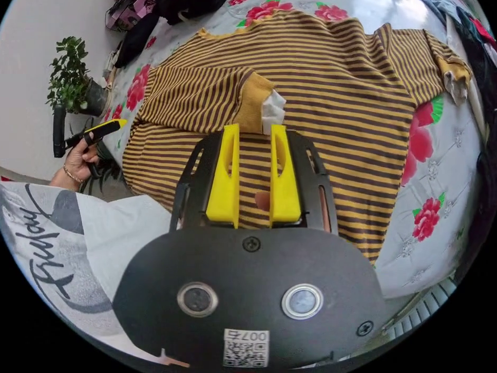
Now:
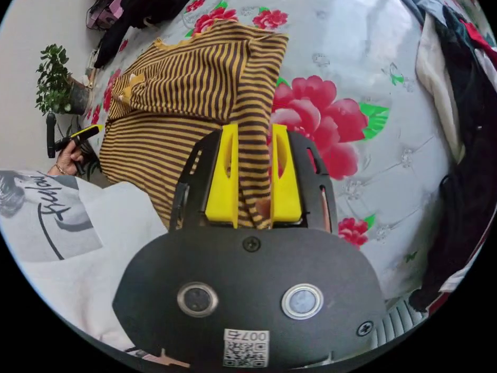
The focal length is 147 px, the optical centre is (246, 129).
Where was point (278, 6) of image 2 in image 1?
[333, 2]
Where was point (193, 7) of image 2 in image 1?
[238, 1]
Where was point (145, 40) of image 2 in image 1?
[180, 34]
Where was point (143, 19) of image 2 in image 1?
[178, 13]
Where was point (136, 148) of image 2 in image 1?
[181, 148]
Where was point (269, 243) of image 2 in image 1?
on the gripper
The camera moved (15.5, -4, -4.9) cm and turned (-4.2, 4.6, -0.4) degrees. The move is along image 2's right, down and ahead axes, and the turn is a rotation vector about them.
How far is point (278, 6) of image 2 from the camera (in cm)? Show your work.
Match in image 1: (333, 2)
Lens distortion: too large to triangulate
Depth ≈ 34.2 cm
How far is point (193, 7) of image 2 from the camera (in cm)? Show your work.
Match in image 1: (238, 1)
Lens distortion: too large to triangulate
Depth ≈ 47.1 cm
